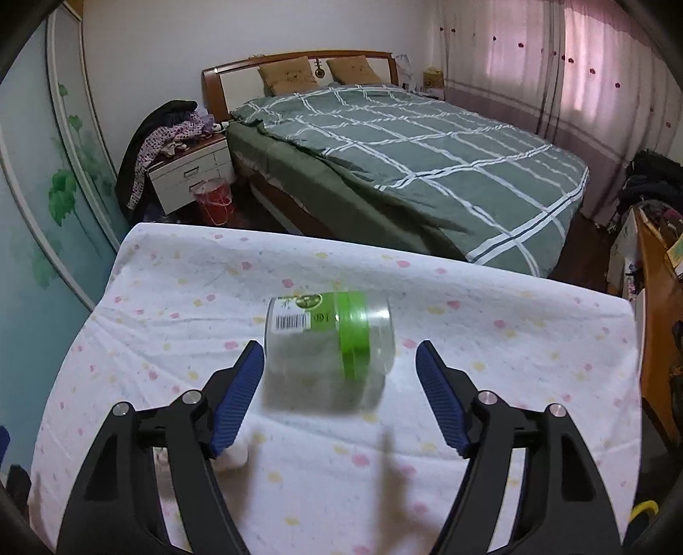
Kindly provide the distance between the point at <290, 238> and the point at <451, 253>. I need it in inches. 16.6
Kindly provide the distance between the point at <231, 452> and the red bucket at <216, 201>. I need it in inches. 66.2
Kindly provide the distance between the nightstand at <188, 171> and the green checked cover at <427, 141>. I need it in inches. 58.5
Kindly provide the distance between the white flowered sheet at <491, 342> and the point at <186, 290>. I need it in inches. 10.7
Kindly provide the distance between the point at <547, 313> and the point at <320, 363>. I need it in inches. 7.6
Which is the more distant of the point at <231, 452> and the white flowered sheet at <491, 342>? white flowered sheet at <491, 342>
